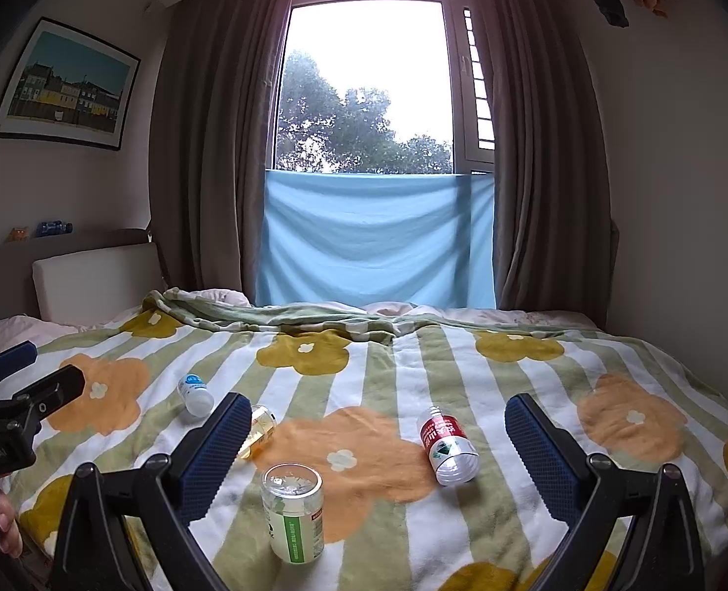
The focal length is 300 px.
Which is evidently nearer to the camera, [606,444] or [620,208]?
[606,444]

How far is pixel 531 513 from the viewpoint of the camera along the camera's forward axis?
246mm

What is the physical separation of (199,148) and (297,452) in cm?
131.2

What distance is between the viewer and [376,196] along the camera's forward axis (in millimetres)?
1239

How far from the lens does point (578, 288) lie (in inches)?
43.33

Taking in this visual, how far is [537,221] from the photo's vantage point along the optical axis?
3.512 feet

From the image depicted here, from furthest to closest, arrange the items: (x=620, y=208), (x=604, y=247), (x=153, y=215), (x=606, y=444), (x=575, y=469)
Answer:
1. (x=153, y=215)
2. (x=604, y=247)
3. (x=620, y=208)
4. (x=606, y=444)
5. (x=575, y=469)

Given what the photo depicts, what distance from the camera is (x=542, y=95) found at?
35.34 inches

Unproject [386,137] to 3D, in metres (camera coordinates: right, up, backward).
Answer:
(0.093, 0.714, -1.229)

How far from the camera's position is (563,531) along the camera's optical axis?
206mm

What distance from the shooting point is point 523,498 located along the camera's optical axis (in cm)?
27.1

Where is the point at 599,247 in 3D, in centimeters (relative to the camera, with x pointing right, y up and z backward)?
(103.9, 22.7, -103.3)

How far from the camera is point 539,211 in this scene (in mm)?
1076

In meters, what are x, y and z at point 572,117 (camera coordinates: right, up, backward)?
(0.869, 0.776, -0.889)

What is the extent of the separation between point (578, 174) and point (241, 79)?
1.50m

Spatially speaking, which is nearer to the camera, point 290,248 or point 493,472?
point 493,472

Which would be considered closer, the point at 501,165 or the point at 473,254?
the point at 501,165

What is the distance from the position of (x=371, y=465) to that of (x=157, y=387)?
1.534 feet

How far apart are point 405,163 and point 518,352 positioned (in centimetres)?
96.5

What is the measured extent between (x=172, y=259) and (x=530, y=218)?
1.55 metres

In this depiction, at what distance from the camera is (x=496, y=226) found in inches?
46.22

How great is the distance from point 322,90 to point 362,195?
57.7 cm

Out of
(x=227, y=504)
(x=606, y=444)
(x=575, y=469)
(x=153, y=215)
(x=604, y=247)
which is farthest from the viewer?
(x=153, y=215)
